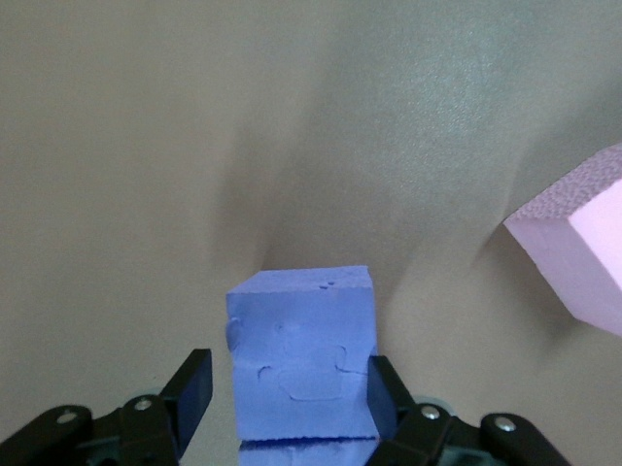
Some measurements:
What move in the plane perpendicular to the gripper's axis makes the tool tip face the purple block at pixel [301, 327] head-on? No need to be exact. 5 millimeters to the right, 28 millimeters up.
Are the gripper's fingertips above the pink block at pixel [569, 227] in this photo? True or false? False.
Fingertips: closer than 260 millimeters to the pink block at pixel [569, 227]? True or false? True.
